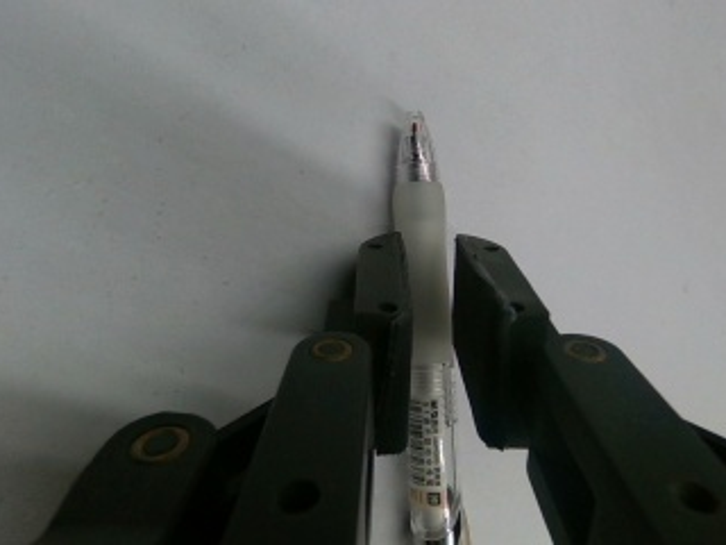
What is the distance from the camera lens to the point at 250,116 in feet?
0.326

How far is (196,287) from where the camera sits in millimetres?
94

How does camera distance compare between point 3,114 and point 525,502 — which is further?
point 525,502

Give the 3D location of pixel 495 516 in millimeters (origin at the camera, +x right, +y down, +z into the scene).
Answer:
(36, 66, 130)

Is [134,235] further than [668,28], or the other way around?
[668,28]

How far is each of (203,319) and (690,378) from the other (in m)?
0.179

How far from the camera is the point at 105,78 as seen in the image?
0.286ft

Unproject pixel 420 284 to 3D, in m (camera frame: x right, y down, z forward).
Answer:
(0.012, 0.003, 0.102)

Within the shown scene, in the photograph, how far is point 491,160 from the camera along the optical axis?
5.12 inches

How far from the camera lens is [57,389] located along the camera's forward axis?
0.084m

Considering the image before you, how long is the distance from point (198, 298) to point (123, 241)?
0.63 inches

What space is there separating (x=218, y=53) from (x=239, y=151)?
0.062 feet

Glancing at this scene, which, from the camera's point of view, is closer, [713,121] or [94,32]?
[94,32]

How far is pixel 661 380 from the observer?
0.169m

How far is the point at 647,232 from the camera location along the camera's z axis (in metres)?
0.165

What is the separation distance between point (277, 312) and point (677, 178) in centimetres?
15.9

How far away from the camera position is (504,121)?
133 millimetres
